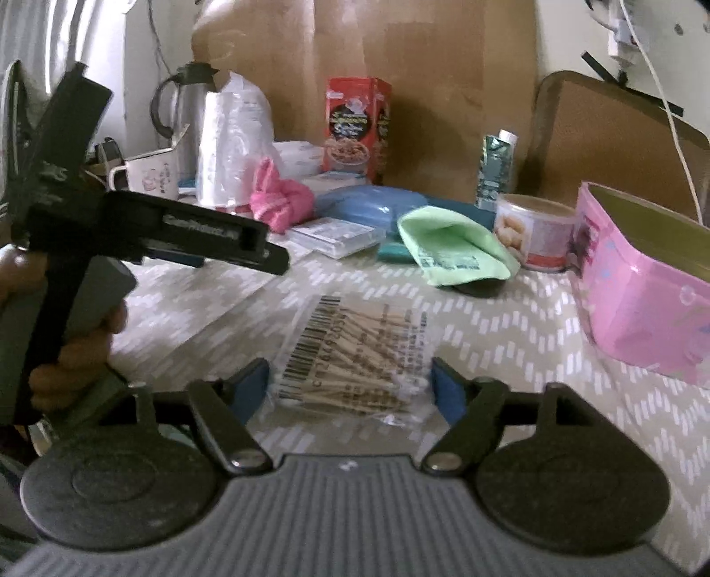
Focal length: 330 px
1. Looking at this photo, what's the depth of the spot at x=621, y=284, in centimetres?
14.7 centimetres
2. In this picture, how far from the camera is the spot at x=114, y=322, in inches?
6.2 inches
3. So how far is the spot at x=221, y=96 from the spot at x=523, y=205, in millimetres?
310 millimetres
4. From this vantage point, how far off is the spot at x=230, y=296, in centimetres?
22.1 centimetres
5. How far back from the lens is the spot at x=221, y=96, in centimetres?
27.7 centimetres
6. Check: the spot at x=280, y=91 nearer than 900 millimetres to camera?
Yep
